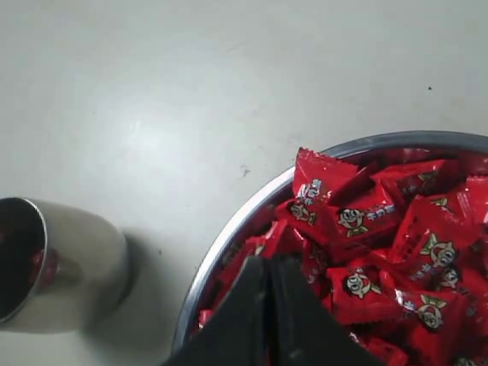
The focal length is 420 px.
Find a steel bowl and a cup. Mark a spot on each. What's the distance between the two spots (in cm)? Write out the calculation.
Steel bowl: pixel (483, 155), depth ≈ 19.6 cm
Cup: pixel (63, 256), depth ≈ 22.0 cm
Offset in the image plane ≈ 21.2 cm
Depth offset = 22.0 - 19.6 = 2.4 cm
Total distance = sqrt(offset in the image plane^2 + depth offset^2) = sqrt(21.2^2 + 2.4^2) = 21.3 cm
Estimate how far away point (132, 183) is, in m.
0.304
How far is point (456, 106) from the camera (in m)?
0.242
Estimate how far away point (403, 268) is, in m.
0.193
